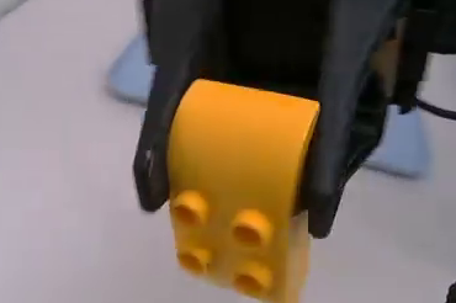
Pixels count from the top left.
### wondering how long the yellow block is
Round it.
5 cm

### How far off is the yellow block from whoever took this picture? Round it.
10 cm

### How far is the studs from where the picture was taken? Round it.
10 cm

